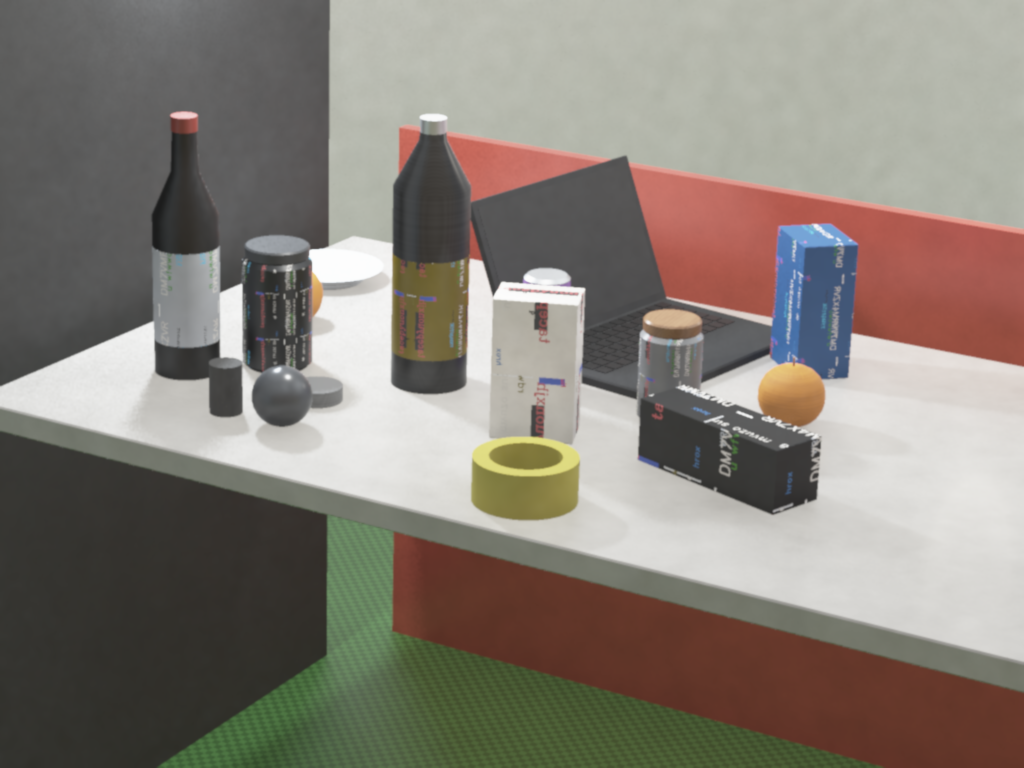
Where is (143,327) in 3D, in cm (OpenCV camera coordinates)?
(-44.6, -6.8, 312.2)

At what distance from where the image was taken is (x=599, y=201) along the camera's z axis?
3185 mm

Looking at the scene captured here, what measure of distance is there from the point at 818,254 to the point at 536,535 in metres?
0.60

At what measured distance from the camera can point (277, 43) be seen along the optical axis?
3.35 m

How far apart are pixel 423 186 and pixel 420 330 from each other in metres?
0.17

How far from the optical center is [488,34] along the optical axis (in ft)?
18.01

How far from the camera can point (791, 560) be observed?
251.2 centimetres

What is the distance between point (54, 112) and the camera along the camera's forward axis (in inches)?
117.26

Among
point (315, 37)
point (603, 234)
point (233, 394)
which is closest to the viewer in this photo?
point (233, 394)

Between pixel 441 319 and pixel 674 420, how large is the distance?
33.9 cm

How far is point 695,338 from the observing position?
2.82 metres

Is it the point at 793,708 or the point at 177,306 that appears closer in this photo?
the point at 177,306

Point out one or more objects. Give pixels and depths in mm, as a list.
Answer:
- jar (669, 352): 2811 mm
- bottle (185, 263): 2901 mm

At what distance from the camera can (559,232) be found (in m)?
3.12

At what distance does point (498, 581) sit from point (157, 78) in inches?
38.14

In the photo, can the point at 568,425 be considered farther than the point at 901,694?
No

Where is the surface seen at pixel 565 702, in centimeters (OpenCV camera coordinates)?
(7.5, 44.9, 364.0)

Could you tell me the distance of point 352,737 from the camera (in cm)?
352.3
